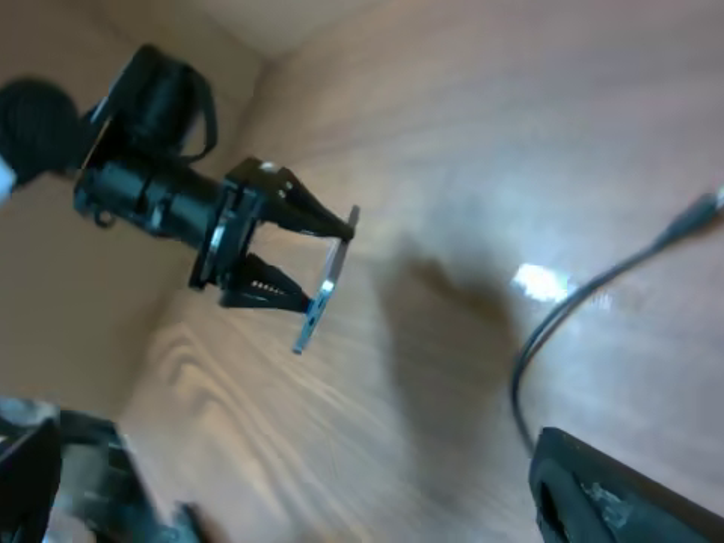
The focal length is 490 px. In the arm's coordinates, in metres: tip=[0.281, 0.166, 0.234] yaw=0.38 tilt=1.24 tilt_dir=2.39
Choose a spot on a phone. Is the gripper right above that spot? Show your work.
Phone: at (325, 296)
Spot straight below the gripper: (713, 541)
Gap right in the picture ≈ -0.131 m
Gap up in the picture ≈ 0.147 m
Picture right, in the arm's axes = (cos(yaw), sin(yaw)) = (cos(0.38), sin(0.38)) = (0.929, 0.371)
Picture up, in the arm's axes = (-sin(yaw), cos(yaw)) = (-0.371, 0.929)
Move = gap right × picture right + gap up × picture up = -0.131 × (0.929, 0.371) + 0.147 × (-0.371, 0.929) = (-0.176, 0.088) m
Target = tip + move = (0.281, 0.166) + (-0.176, 0.088) = (0.105, 0.254) m
Distance to move = √((-0.176)² + 0.088²) = 0.197 m
Lined up (within 0.02 m)? 0.197 ≥ 0.02, so no
